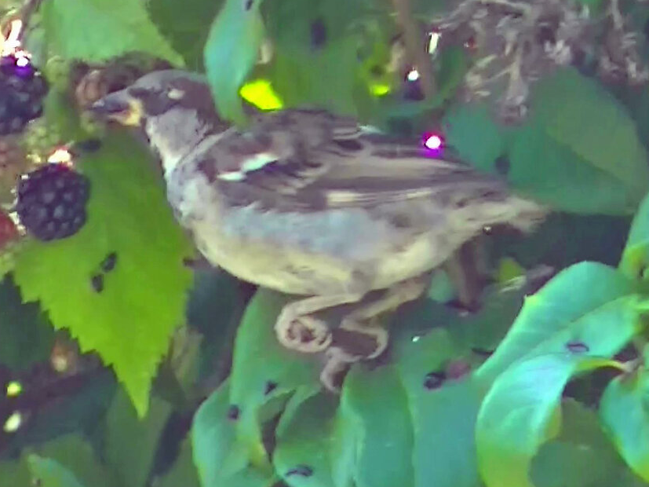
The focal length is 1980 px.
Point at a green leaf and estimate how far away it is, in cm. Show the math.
Location: (133, 276)
Edges: (117, 133), (140, 415)
Apparent size = sqrt((140 - 117)^2 + (415 - 133)^2) = 283 px
True size: about 7.7 cm
Distance from the camera = focal length * true size / apparent size = 1980 * 7.7 / 283 = 53.9 cm
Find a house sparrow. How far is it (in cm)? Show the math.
Location: (311, 207)
Edges: (95, 111), (529, 227)
Apparent size = sqrt((529 - 95)^2 + (227 - 111)^2) = 449 px
True size: about 11.9 cm
Distance from the camera = focal length * true size / apparent size = 1980 * 11.9 / 449 = 52.5 cm
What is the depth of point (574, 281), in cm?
45.2
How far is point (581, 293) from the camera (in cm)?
44.8
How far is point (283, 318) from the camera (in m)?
0.517
